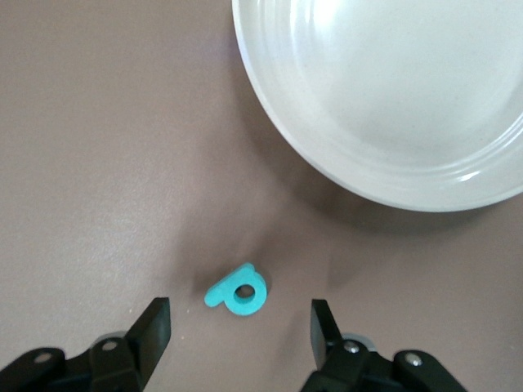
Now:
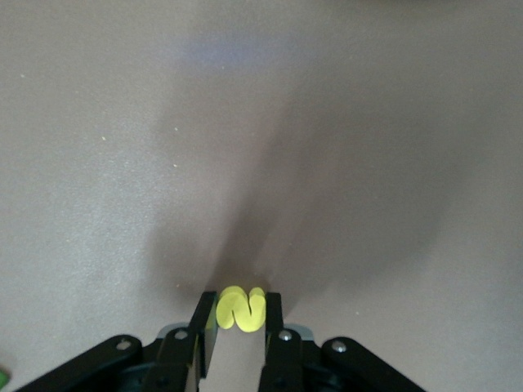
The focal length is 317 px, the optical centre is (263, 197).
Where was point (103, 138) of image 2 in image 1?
[129, 309]
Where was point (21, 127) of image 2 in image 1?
[68, 293]
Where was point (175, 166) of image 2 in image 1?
[182, 337]
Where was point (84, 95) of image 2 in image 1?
[120, 276]
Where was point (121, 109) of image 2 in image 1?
[147, 290]
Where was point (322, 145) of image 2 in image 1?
[303, 336]
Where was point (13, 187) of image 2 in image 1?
[52, 337]
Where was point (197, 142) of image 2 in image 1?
[203, 322]
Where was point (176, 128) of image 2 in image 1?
[187, 309]
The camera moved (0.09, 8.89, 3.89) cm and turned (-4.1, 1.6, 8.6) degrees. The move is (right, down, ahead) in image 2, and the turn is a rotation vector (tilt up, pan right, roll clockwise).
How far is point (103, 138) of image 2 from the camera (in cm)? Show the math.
Match in image 1: (129, 309)
Lens distortion: small
With the camera's turn undone = (129, 309) rotated by (4.1, -1.6, -8.6) degrees = (138, 304)
Parallax in y = 304 - 138 = 166 px
Pixels from centre = 304 - 197 = 107 px
Depth = (focal length * move down - pixels from centre * move ahead) / parallax = (317 * 8.89 - 107 * 3.89) / 166 = (2818.13 - 416.23) / 166 = 2401.9 / 166 = 14.5 cm
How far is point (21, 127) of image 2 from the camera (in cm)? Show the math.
Match in image 1: (68, 293)
Lens distortion: small
With the camera's turn undone = (68, 293) rotated by (4.1, -1.6, -8.6) degrees = (75, 299)
Parallax in y = 299 - 127 = 172 px
Pixels from centre = 299 - 197 = 102 px
Depth = (focal length * move down - pixels from centre * move ahead) / parallax = (317 * 8.89 - 102 * 3.89) / 172 = (2818.13 - 396.78) / 172 = 2421.35 / 172 = 14.1 cm
